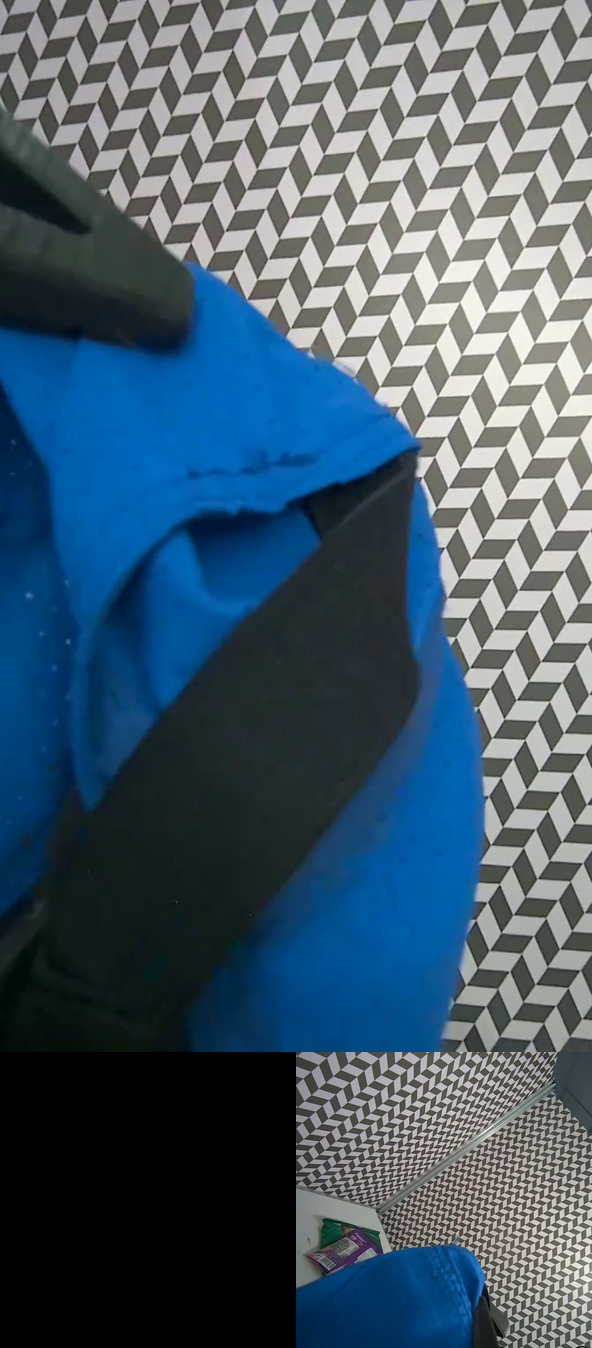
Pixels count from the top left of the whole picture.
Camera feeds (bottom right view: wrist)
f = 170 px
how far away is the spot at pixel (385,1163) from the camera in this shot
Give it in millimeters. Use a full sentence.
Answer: Along the camera's viewing axis, the spot at pixel (385,1163) is 637 mm out.
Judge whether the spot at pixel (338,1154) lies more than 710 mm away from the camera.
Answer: no
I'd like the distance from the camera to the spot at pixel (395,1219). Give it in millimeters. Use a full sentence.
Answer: Measured from the camera, the spot at pixel (395,1219) is 818 mm away.
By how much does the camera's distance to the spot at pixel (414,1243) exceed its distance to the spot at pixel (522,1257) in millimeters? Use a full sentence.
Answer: From the viewpoint, the spot at pixel (414,1243) is farther than the spot at pixel (522,1257) by approximately 124 mm.
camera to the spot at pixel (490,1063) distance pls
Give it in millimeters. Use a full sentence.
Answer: The spot at pixel (490,1063) sits 532 mm from the camera.
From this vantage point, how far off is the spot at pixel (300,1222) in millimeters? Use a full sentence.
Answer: The camera sees the spot at pixel (300,1222) at a depth of 468 mm.
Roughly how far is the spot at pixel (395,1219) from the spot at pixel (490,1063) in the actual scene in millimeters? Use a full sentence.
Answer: The actual distance between the spot at pixel (395,1219) and the spot at pixel (490,1063) is close to 683 mm.
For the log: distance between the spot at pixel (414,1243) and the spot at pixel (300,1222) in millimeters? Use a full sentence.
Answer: The spot at pixel (414,1243) and the spot at pixel (300,1222) are 418 mm apart.
